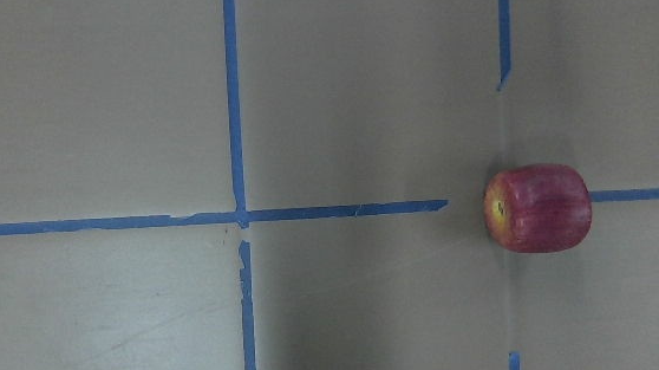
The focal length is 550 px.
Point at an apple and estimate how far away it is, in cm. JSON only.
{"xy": [536, 206], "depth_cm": 42.5}
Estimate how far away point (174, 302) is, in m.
0.486
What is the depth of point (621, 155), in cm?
49.4
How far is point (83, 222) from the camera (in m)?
0.481
